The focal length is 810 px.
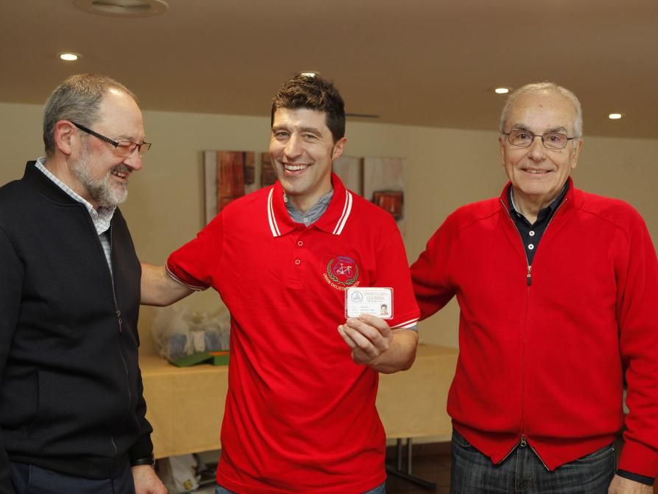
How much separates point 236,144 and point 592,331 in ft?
13.3

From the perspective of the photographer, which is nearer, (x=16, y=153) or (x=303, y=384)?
(x=303, y=384)

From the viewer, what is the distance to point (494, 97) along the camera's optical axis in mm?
4983

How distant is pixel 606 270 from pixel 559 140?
14.5 inches

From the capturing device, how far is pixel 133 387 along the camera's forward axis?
2.02 m

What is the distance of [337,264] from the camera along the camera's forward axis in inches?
83.4

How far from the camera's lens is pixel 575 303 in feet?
6.90

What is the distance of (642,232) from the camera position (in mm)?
2137

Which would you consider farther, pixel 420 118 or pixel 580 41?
pixel 420 118

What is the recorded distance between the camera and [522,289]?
214 cm

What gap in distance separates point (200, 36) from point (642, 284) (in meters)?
2.19

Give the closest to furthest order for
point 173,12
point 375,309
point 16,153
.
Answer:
point 375,309
point 173,12
point 16,153

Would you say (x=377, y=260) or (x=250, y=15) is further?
(x=250, y=15)

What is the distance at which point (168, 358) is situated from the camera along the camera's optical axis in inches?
192

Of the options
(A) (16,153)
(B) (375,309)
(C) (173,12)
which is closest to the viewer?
(B) (375,309)

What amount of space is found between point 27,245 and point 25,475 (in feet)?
1.65

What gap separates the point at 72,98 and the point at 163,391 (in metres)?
2.92

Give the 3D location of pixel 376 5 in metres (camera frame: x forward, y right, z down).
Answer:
(3.04, 0.18, -0.90)

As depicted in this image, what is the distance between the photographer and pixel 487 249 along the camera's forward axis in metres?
2.23

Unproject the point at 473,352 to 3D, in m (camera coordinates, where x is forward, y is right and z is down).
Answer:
(2.22, 0.39, 0.29)

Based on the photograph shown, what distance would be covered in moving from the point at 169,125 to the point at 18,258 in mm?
4018

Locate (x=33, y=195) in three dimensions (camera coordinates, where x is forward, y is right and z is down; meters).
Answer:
(1.86, -0.67, -0.12)

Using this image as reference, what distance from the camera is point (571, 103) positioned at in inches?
87.0
